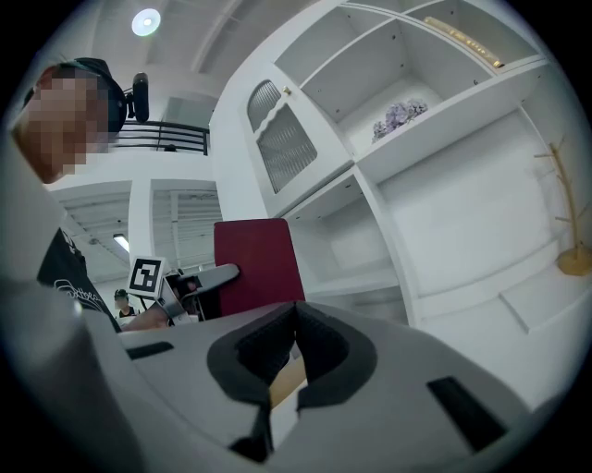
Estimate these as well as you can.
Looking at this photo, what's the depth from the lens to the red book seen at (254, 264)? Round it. 25 cm
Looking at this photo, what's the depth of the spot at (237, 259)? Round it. 24 cm
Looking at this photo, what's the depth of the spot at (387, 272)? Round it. 29 cm
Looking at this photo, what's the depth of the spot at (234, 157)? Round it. 112 cm
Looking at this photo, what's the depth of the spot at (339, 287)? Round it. 34 cm
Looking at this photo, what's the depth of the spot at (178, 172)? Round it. 124 cm
